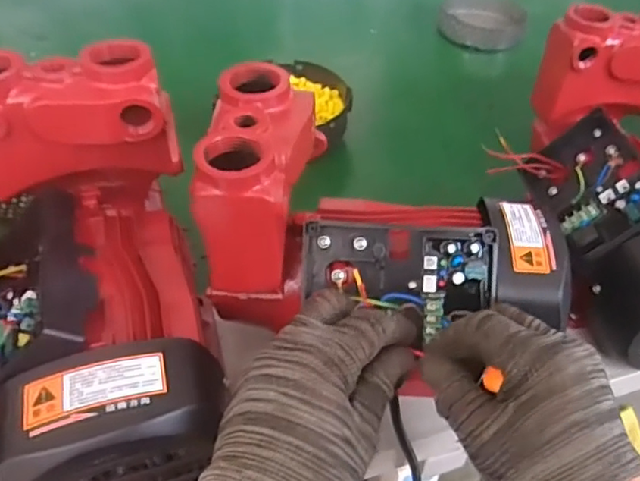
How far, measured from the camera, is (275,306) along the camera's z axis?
39.3 centimetres

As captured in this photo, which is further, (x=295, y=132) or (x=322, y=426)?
(x=295, y=132)

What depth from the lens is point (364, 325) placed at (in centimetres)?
30.9

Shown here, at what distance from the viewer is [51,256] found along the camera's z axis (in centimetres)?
34.9

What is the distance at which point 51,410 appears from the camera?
0.301 meters

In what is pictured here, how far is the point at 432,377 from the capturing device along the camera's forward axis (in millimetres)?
326

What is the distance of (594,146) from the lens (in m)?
0.461

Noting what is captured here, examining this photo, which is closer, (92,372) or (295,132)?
(92,372)

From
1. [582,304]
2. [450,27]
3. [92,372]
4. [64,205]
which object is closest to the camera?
[92,372]

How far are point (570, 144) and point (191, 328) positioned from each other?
1.133 feet

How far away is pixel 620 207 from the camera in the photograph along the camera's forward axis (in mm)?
404

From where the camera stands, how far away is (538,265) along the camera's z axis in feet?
1.198

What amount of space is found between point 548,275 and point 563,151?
0.548 feet

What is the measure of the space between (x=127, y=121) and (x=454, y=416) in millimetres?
266

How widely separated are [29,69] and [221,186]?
153mm

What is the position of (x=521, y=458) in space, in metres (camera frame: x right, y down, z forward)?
(0.099, 0.108, 0.270)

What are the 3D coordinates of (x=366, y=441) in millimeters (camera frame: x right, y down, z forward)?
(25, 104, 294)

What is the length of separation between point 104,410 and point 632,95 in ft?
1.509

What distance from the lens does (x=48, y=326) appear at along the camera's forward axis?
1.029 feet

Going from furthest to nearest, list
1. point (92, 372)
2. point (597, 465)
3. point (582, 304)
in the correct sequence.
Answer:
point (582, 304), point (92, 372), point (597, 465)

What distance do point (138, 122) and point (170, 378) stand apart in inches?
6.48

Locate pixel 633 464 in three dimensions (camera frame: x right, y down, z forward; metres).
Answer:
(0.152, 0.109, 0.259)

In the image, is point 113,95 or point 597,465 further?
point 113,95
